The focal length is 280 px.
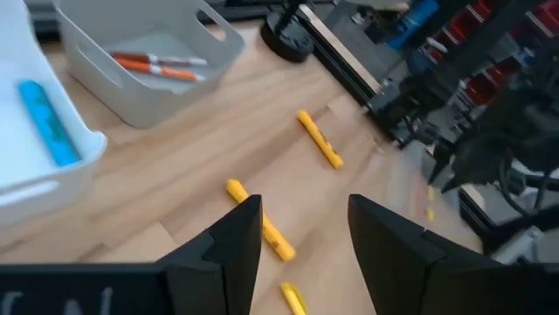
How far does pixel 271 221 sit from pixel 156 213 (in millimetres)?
141

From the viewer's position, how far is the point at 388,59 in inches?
133.25

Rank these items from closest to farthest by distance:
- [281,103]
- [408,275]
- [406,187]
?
[408,275] → [281,103] → [406,187]

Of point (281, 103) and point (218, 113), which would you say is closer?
point (218, 113)

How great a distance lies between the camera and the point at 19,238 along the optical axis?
230 millimetres

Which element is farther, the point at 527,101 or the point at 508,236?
the point at 508,236

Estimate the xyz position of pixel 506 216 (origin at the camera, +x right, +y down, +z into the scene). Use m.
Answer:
(0.531, 0.133, 0.662)

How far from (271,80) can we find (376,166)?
27.3 centimetres

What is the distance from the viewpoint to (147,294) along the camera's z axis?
0.036 metres

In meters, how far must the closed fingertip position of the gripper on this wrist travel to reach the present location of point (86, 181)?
0.231

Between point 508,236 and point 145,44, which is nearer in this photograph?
point 145,44

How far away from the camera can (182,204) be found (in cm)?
31.9

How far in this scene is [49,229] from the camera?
24.3cm

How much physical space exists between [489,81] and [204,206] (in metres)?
4.218

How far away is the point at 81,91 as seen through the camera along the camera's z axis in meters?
0.323

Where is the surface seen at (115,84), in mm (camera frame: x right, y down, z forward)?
(-174, -79, 293)

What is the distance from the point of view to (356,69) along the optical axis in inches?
30.37

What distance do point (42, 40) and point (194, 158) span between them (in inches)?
8.71

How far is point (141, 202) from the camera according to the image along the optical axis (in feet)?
0.971

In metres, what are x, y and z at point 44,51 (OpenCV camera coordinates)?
(-0.277, -0.127, 0.326)

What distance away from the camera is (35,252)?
23.0 centimetres

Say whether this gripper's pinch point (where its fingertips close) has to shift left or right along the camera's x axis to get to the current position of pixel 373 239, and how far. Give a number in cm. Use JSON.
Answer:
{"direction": "right", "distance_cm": 1.7}

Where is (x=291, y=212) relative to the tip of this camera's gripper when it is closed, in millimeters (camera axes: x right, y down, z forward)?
(3, 54, 288)

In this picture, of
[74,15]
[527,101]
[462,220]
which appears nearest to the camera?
[74,15]

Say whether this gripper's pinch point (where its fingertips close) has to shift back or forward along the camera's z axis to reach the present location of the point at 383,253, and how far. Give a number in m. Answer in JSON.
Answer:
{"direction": "back", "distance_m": 0.031}

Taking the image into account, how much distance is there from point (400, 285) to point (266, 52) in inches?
22.57

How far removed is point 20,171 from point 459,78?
70.0 cm
